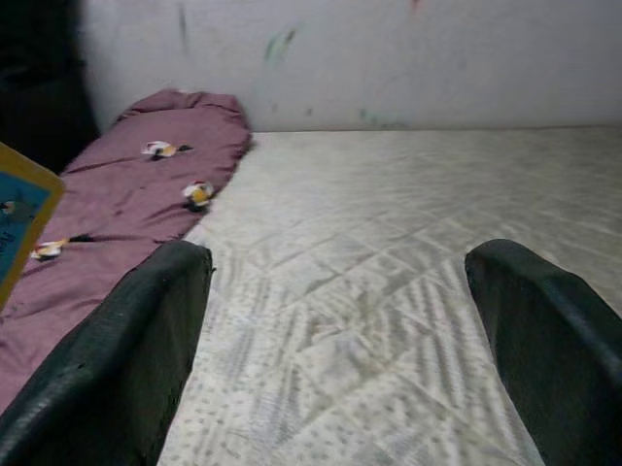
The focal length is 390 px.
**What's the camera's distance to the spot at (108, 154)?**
Maybe 43.5 in.

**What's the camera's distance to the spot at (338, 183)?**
Maybe 39.0 in.

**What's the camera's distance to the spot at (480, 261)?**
Maybe 3.8 in.

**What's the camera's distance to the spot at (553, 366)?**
Maybe 2.8 in.

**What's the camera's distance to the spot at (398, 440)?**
Maybe 17.3 in.

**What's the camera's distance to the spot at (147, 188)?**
Maybe 37.4 in.

